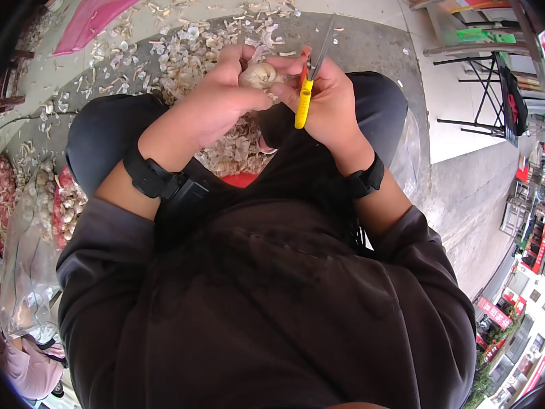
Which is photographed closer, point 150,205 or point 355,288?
point 355,288

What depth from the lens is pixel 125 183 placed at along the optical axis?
18.0 cm

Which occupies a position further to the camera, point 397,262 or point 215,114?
point 397,262

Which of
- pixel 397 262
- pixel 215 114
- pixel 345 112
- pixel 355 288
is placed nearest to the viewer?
pixel 355 288

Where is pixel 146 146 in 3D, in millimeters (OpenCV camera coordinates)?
(-128, -59, 179)

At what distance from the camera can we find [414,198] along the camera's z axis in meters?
0.99

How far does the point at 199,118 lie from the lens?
0.592 feet

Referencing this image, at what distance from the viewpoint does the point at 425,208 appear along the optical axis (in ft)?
3.48

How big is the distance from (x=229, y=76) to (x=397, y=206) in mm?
270

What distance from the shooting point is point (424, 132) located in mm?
878

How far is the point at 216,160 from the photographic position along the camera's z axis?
0.65 metres

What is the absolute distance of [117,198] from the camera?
18.0cm

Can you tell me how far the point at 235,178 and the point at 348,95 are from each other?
53.8 centimetres

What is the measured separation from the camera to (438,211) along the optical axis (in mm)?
1132

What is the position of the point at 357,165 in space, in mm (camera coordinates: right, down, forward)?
(108, -50, 248)

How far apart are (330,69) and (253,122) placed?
50.1cm

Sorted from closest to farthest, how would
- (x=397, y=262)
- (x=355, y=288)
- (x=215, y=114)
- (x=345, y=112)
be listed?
(x=355, y=288) → (x=215, y=114) → (x=345, y=112) → (x=397, y=262)

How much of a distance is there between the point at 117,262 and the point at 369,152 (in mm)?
335

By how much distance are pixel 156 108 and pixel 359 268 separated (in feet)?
1.14

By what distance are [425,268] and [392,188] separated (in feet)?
0.40

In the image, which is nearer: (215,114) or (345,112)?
(215,114)

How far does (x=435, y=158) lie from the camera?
0.95 metres

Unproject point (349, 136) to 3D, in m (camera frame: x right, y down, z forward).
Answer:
(0.091, -0.080, 0.227)
